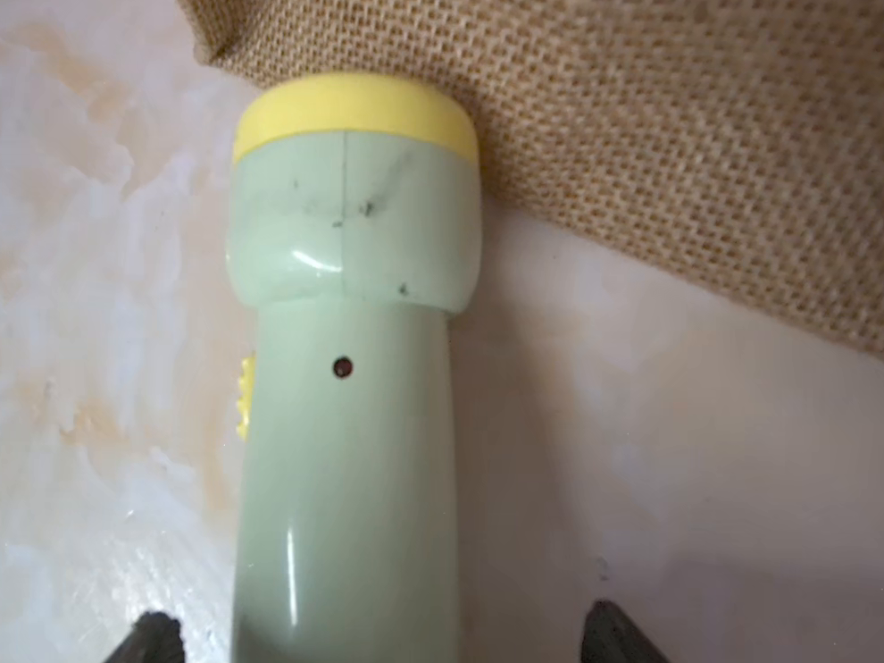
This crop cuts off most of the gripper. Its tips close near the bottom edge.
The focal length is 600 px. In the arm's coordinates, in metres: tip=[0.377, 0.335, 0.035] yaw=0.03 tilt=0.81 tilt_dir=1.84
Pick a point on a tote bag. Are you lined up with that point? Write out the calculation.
Tote bag: at (703, 21)
Spot straight below the gripper: (383, 645)
Offset right in the image: about 0.051 m
Offset up in the image: about 0.079 m
Image right, in the arm's axes = (cos(yaw), sin(yaw)) = (cos(0.03), sin(0.03)) = (1.000, 0.030)
Image up, in the arm's axes = (-sin(yaw), cos(yaw)) = (-0.030, 1.000)
Move = offset right * image right + offset up * image up = 0.051 * (1.000, 0.030) + 0.079 * (-0.030, 1.000) = (0.049, 0.081) m
Goal = tip + move = (0.377, 0.335) + (0.049, 0.081) = (0.426, 0.416) m
Length of the move = sqrt(0.049^2 + 0.081^2) = 0.095 m
Lined up (within 0.02 m)? 0.095 >= 0.02, so no
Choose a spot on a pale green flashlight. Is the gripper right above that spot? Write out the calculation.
Pale green flashlight: at (341, 437)
Spot straight below the gripper: (383, 645)
Offset right in the image: about -0.003 m
Offset up in the image: about 0.028 m
Image right, in the arm's axes = (cos(yaw), sin(yaw)) = (cos(0.03), sin(0.03)) = (1.000, 0.030)
Image up, in the arm's axes = (-sin(yaw), cos(yaw)) = (-0.030, 1.000)
Move = offset right * image right + offset up * image up = -0.003 * (1.000, 0.030) + 0.028 * (-0.030, 1.000) = (-0.004, 0.028) m
Goal = tip + move = (0.377, 0.335) + (-0.004, 0.028) = (0.373, 0.363) m
Length of the move = sqrt((-0.004)^2 + 0.028^2) = 0.028 m
Lined up (within 0.02 m)? 0.028 >= 0.02, so no
